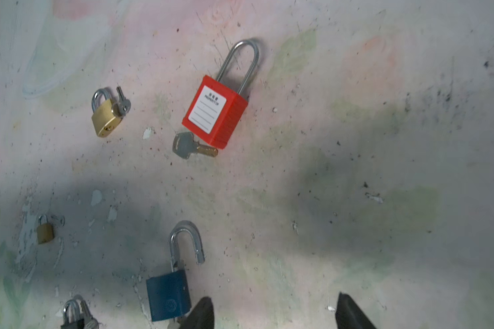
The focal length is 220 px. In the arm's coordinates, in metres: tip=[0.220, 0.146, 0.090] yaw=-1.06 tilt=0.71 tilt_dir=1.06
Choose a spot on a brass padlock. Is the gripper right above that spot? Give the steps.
Brass padlock: at (108, 114)
Going straight down, the gripper lands at: (312, 265)
Error right in the picture ≈ -0.222 m
Error up in the picture ≈ 0.137 m
Picture right, in the arm's axes = (cos(yaw), sin(yaw)) = (cos(-1.06), sin(-1.06)) = (0.489, -0.872)
Picture up, in the arm's axes = (-sin(yaw), cos(yaw)) = (0.872, 0.489)
Move = error right × picture right + error up × picture up = -0.222 × (0.489, -0.872) + 0.137 × (0.872, 0.489) = (0.011, 0.261) m
New position = tip + move = (0.220, 0.146) + (0.011, 0.261) = (0.231, 0.407) m
Length of the move = √(0.011² + 0.261²) = 0.261 m
Lined up (within 0.02 m)? 0.261 ≥ 0.02, so no
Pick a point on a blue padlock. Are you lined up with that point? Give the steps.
Blue padlock: at (168, 289)
Going straight down, the gripper lands at: (312, 265)
Error right in the picture ≈ -0.124 m
Error up in the picture ≈ -0.027 m
Picture right, in the arm's axes = (cos(yaw), sin(yaw)) = (cos(-1.06), sin(-1.06)) = (0.489, -0.872)
Picture up, in the arm's axes = (-sin(yaw), cos(yaw)) = (0.872, 0.489)
Move = error right × picture right + error up × picture up = -0.124 × (0.489, -0.872) + (-0.027) × (0.872, 0.489) = (-0.084, 0.095) m
New position = tip + move = (0.220, 0.146) + (-0.084, 0.095) = (0.136, 0.241) m
Length of the move = √((-0.084)² + 0.095²) = 0.127 m
Lined up (within 0.02 m)? 0.127 ≥ 0.02, so no
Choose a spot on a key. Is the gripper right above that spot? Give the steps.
Key: at (185, 147)
Going straight down, the gripper lands at: (312, 265)
Error right in the picture ≈ -0.120 m
Error up in the picture ≈ 0.093 m
Picture right, in the arm's axes = (cos(yaw), sin(yaw)) = (cos(-1.06), sin(-1.06)) = (0.489, -0.872)
Picture up, in the arm's axes = (-sin(yaw), cos(yaw)) = (0.872, 0.489)
Move = error right × picture right + error up × picture up = -0.120 × (0.489, -0.872) + 0.093 × (0.872, 0.489) = (0.022, 0.150) m
New position = tip + move = (0.220, 0.146) + (0.022, 0.150) = (0.242, 0.296) m
Length of the move = √(0.022² + 0.150²) = 0.152 m
Lined up (within 0.02 m)? 0.152 ≥ 0.02, so no
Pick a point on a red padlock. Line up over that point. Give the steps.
Red padlock: at (212, 118)
Going straight down, the gripper lands at: (312, 265)
Error right in the picture ≈ -0.074 m
Error up in the picture ≈ 0.108 m
Picture right, in the arm's axes = (cos(yaw), sin(yaw)) = (cos(-1.06), sin(-1.06)) = (0.489, -0.872)
Picture up, in the arm's axes = (-sin(yaw), cos(yaw)) = (0.872, 0.489)
Move = error right × picture right + error up × picture up = -0.074 × (0.489, -0.872) + 0.108 × (0.872, 0.489) = (0.058, 0.117) m
New position = tip + move = (0.220, 0.146) + (0.058, 0.117) = (0.278, 0.263) m
Length of the move = √(0.058² + 0.117²) = 0.131 m
Lined up already (within 0.02 m)? 0.131 ≥ 0.02, so no
